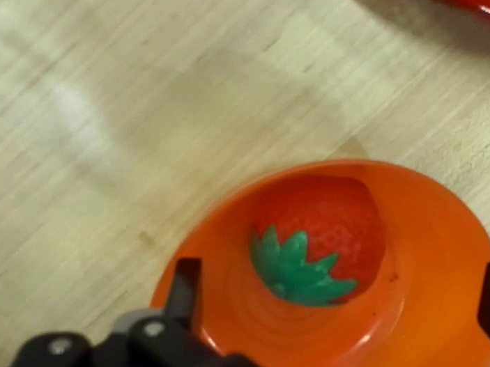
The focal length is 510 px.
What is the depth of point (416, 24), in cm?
18.4
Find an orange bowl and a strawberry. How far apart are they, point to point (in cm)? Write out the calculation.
Orange bowl: pixel (444, 319), depth ≈ 20.0 cm
Strawberry: pixel (336, 225), depth ≈ 17.7 cm
Difference across the image ≈ 5.9 cm
Depth difference = 20.0 − 17.7 = 2.3 cm
Straight-line distance = √(difference across the image² + depth difference²) = √(5.9² + 2.3²) = 6.3 cm
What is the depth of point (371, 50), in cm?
18.4
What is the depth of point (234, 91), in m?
0.18
